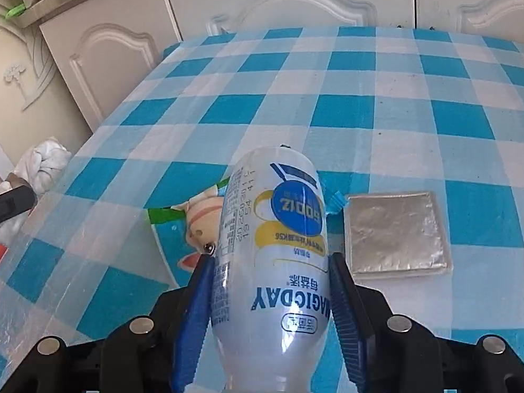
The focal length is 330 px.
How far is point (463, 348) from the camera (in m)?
0.069
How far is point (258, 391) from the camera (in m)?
0.078
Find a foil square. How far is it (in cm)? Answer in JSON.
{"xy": [397, 236], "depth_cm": 17.8}
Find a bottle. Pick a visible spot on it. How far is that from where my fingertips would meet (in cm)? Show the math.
Where the fingertips would meet: at (277, 270), depth ≈ 12.9 cm
Bottle: at (273, 254), depth ≈ 9.7 cm
Forward = object depth − fingertip depth = 9.7 − 12.9 = -3.2 cm
Right of the fingertips ≈ -0.2 cm
Down from the fingertips ≈ -1.4 cm
Straight-line distance = √(forward² + right² + down²) = √((-3.2)² + (-0.2)² + (-1.4)²) = 3.5 cm
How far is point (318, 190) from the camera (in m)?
0.127
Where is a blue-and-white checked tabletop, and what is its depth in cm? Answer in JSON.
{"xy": [431, 107], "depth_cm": 27.6}
